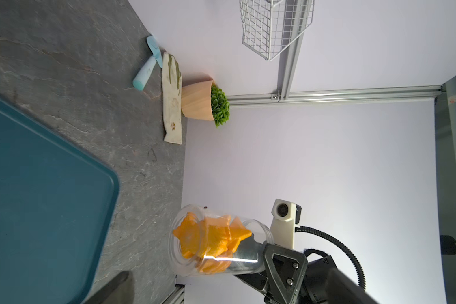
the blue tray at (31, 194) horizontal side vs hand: Left
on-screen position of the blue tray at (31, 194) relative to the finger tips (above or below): Above
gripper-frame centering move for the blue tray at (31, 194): Left by 0.247 m; down by 0.048 m
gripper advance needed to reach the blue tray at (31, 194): 0.146 m
